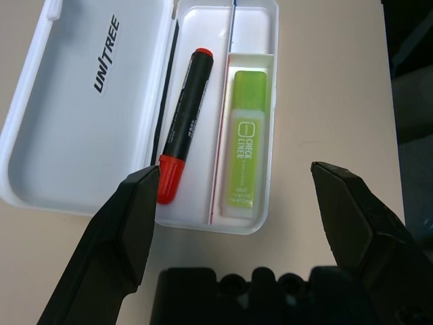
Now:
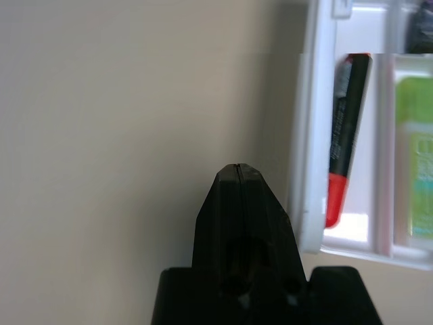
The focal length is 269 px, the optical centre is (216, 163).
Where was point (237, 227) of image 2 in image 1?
on the gripper
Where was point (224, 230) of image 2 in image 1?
on the gripper
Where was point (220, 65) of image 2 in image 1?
hidden
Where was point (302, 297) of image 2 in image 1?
on the gripper
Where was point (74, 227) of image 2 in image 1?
out of view
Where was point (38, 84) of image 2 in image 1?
out of view
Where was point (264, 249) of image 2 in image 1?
on the gripper
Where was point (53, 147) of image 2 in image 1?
out of view
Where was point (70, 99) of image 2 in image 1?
out of view
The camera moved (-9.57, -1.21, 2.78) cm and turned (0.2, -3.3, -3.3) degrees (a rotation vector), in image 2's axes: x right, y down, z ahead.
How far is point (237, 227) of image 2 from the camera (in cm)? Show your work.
Match in image 1: it moves with the camera, so can't triangulate
Depth ≈ 7.7 cm
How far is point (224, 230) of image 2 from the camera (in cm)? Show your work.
Match in image 1: it moves with the camera, so can't triangulate
Depth ≈ 7.7 cm
